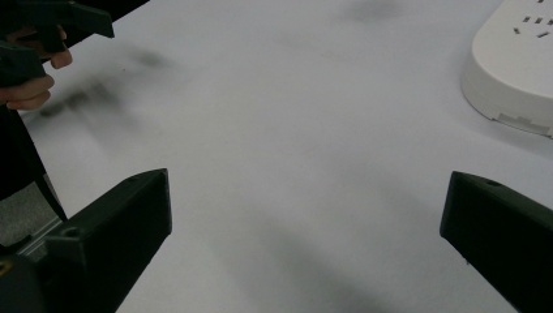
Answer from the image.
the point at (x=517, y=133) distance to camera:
17 cm
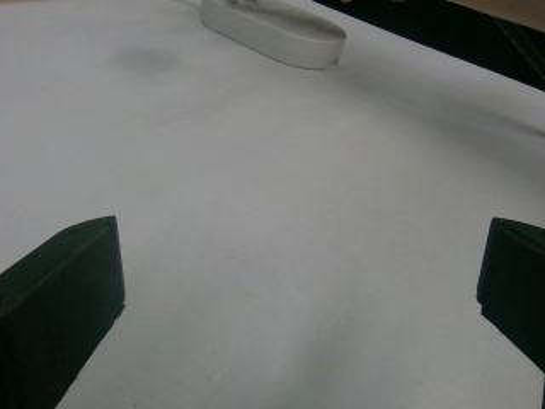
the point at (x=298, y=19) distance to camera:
41 cm
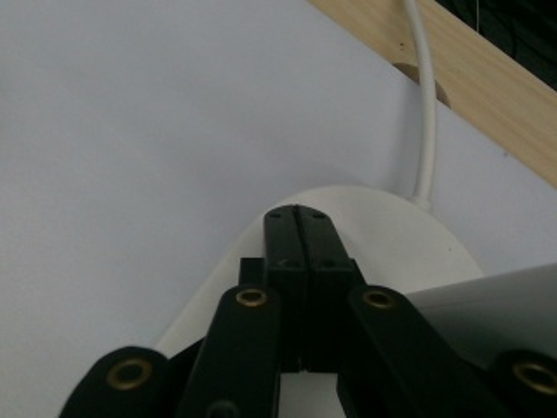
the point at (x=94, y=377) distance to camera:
5 cm
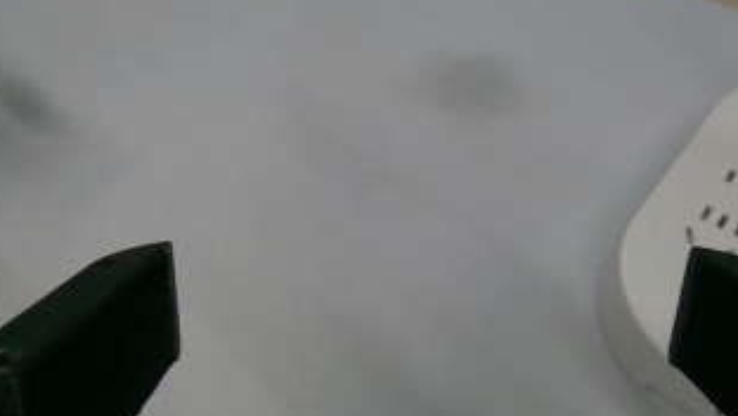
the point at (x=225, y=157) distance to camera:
29 cm
